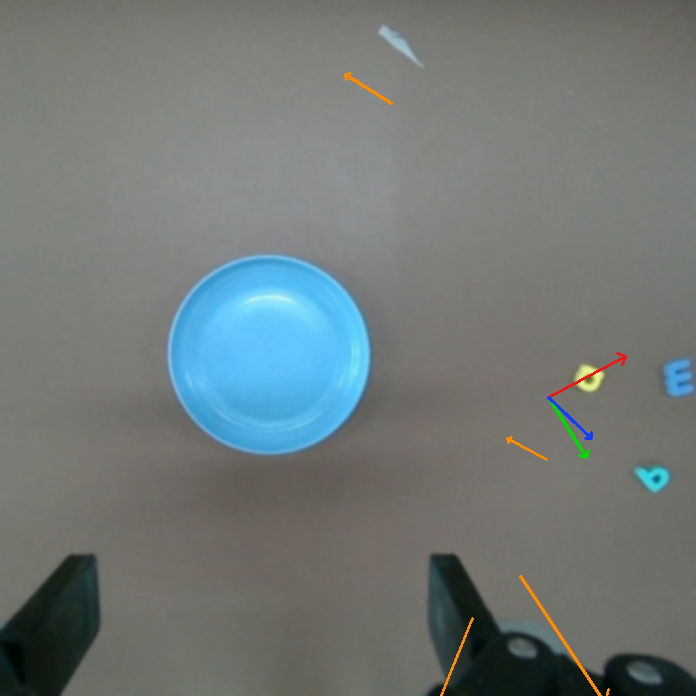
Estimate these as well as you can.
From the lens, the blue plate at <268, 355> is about 57.3cm away.
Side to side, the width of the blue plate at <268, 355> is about 19.8cm.
